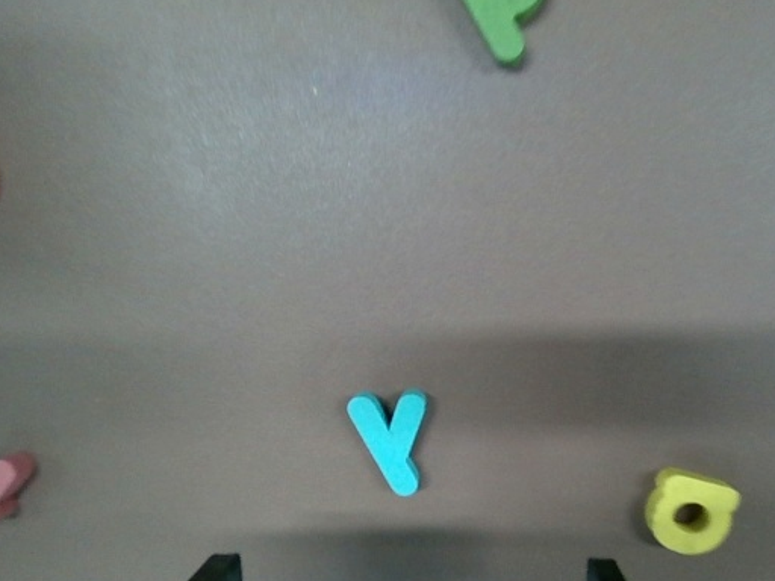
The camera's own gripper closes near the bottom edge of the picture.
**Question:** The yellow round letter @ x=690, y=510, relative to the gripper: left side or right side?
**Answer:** Right.

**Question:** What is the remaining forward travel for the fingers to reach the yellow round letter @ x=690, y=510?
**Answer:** About 2.7 centimetres.

